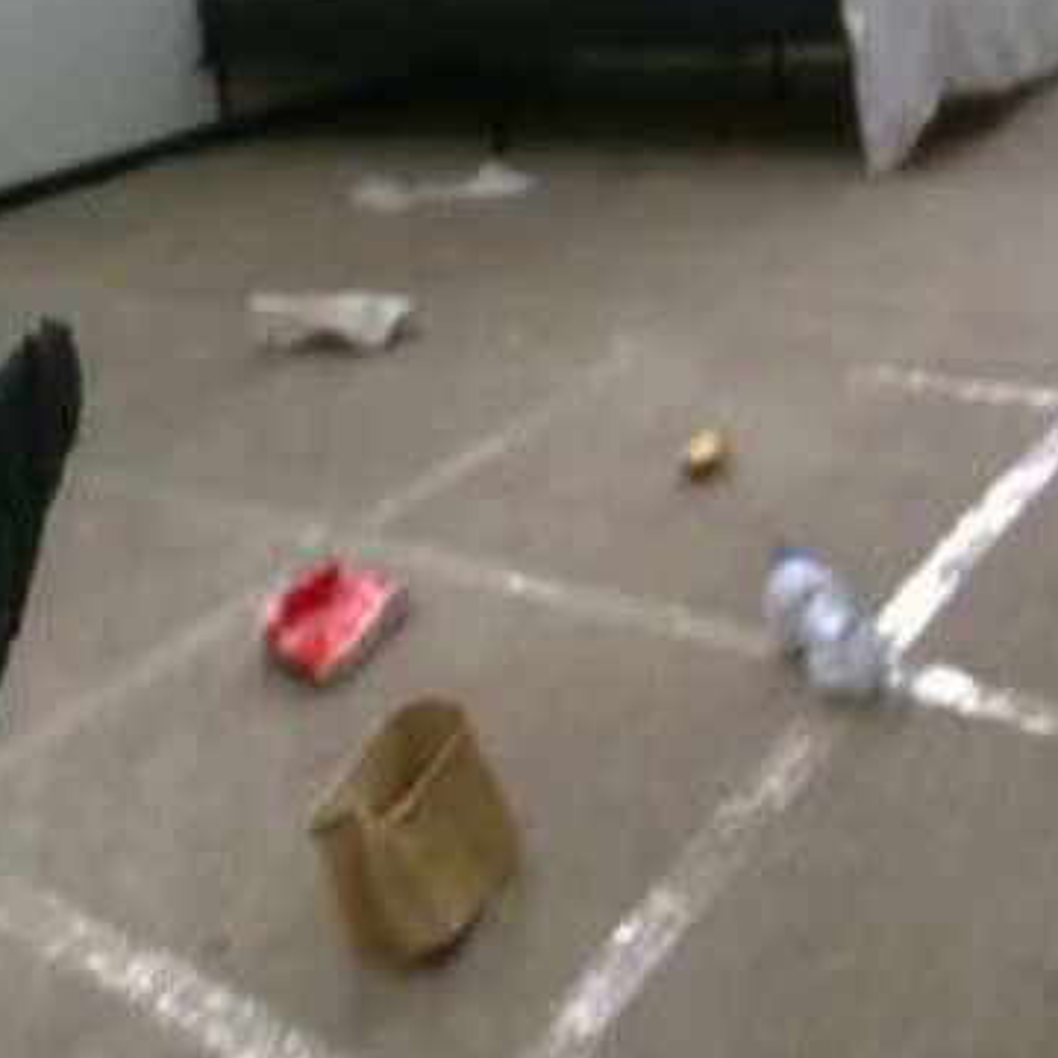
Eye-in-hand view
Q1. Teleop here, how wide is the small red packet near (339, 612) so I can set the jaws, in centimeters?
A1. 11.6 cm

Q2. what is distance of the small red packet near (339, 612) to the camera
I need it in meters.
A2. 1.322 m

